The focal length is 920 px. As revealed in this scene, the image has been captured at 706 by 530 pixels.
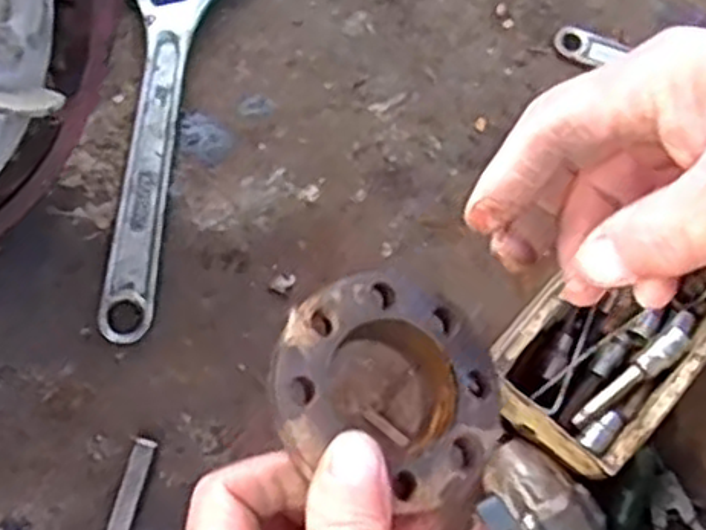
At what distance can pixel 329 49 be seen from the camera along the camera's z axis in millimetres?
754

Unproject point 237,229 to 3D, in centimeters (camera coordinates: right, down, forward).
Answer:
(-8.8, -2.7, 69.2)

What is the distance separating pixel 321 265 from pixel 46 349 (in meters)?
0.209

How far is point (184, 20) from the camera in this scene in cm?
72.5

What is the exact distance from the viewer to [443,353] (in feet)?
1.057

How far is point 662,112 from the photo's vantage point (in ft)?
0.916

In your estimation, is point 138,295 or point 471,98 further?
point 471,98

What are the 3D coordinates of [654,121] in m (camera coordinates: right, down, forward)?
(0.089, -0.043, 0.283)

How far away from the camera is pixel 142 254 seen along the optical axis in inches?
26.12

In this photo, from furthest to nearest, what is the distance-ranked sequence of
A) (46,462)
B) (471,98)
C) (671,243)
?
(471,98)
(46,462)
(671,243)

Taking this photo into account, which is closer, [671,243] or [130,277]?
[671,243]

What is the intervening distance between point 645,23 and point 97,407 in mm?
558

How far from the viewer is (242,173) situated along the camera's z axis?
2.321 feet

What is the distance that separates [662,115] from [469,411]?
0.375 ft

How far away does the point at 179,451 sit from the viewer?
63.7 centimetres

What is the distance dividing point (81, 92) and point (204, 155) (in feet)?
0.786

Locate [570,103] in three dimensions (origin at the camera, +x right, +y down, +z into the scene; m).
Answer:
(0.067, -0.051, 0.293)

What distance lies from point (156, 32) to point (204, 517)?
0.525m

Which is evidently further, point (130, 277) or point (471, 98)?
point (471, 98)

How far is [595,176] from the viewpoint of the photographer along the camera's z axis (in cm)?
33.4

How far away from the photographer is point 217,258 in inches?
26.92

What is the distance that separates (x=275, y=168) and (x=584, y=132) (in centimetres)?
44.2

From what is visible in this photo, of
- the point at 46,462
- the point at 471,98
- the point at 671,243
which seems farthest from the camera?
the point at 471,98
